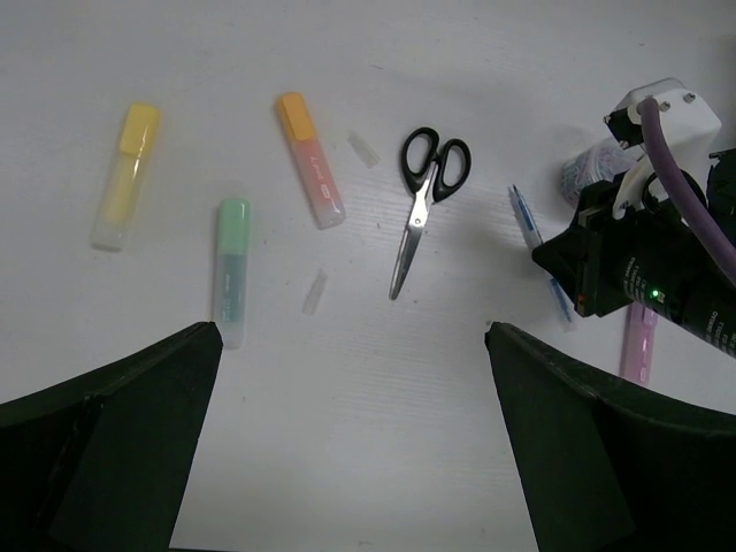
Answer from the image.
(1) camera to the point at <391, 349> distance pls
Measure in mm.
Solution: 385
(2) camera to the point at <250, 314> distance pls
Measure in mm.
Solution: 366
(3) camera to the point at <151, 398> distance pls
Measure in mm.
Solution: 104
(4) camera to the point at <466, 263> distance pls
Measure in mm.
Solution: 405
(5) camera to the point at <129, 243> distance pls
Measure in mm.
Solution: 353
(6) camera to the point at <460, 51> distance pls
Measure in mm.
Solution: 427
